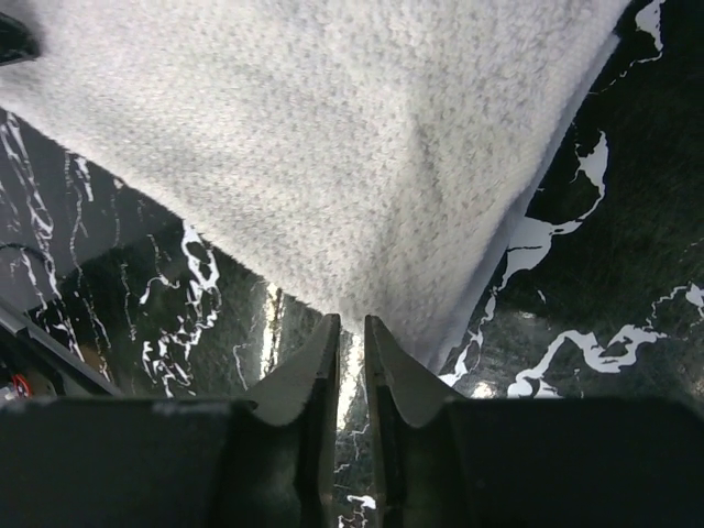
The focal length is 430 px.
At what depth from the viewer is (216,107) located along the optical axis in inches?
6.24

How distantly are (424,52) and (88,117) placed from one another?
152 millimetres

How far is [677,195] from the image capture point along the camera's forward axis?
0.108 meters

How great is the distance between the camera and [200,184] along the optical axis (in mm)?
170

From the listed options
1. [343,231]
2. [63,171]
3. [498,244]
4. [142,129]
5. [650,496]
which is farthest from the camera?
[63,171]

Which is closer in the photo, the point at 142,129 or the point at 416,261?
the point at 416,261

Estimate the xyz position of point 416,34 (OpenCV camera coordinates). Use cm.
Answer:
(1.7, -6.5, 11.9)

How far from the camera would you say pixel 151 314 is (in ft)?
0.890

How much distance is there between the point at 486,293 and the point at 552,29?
0.261 ft

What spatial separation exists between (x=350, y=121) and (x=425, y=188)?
0.107 ft

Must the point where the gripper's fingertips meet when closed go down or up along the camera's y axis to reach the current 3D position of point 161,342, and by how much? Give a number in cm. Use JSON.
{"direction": "down", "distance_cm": 2.9}

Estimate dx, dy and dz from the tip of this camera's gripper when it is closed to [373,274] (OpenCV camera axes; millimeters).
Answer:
(8, -17, 7)

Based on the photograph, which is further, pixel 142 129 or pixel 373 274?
pixel 142 129

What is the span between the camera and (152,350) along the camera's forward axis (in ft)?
0.953

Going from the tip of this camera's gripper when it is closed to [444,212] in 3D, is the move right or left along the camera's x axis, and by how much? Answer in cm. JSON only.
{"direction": "right", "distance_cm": 3.0}

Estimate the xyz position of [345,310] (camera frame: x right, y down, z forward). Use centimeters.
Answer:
(-0.4, 1.6, 16.6)

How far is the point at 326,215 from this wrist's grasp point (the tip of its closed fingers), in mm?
40

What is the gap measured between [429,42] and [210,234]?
10.9 cm

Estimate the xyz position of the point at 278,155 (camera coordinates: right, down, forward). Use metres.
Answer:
(-0.028, -0.041, 0.154)

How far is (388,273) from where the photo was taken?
0.153m

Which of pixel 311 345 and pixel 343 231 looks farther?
pixel 343 231

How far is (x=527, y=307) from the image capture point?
0.142 metres

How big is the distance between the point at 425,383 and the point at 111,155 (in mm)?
171

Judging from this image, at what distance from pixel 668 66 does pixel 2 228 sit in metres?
0.426

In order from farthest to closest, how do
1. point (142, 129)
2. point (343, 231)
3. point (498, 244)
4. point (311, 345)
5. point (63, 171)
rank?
point (63, 171)
point (142, 129)
point (343, 231)
point (498, 244)
point (311, 345)

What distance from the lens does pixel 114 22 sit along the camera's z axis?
0.166 meters

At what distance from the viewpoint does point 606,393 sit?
14.0 centimetres
